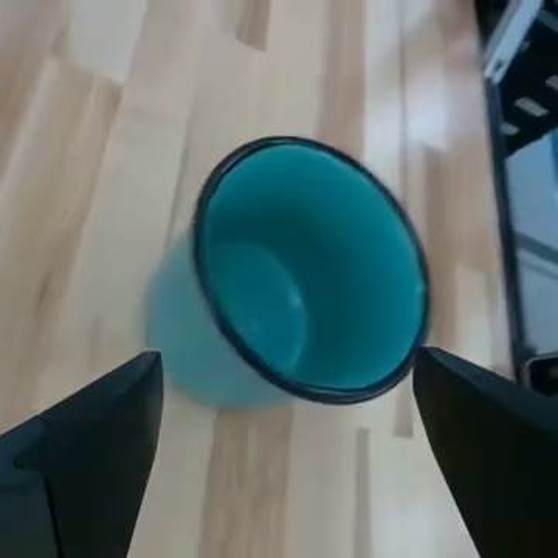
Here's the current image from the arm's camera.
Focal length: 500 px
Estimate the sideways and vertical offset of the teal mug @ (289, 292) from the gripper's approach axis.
The gripper should go 1.8 cm to the right and 5.0 cm down.

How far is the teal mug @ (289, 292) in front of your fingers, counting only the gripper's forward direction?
The teal mug @ (289, 292): 18.1 cm.

